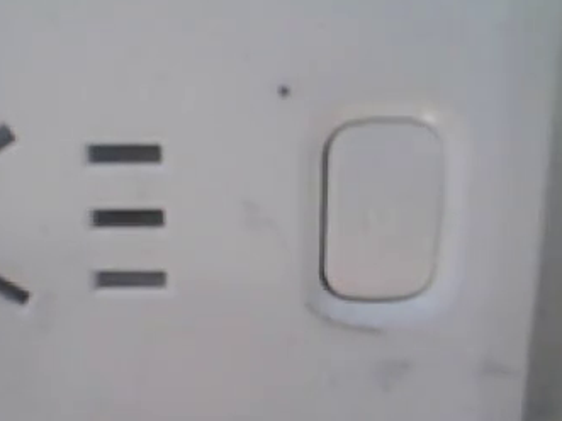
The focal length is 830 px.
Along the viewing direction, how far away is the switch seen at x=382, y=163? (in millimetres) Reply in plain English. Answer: Approximately 64 millimetres.
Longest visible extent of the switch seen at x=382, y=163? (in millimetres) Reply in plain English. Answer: around 14 millimetres
